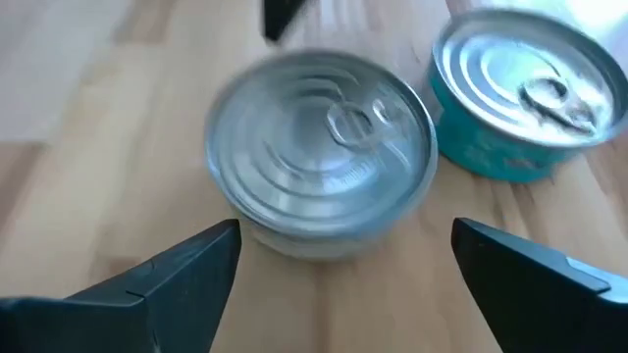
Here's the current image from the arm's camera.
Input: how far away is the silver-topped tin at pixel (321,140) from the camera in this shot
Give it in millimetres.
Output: 119 mm
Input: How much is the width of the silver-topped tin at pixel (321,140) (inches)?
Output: 3.3 in
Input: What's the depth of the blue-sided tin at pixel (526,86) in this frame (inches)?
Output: 5.4 in
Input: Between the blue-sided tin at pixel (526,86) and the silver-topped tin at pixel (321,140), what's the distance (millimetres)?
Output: 95 mm
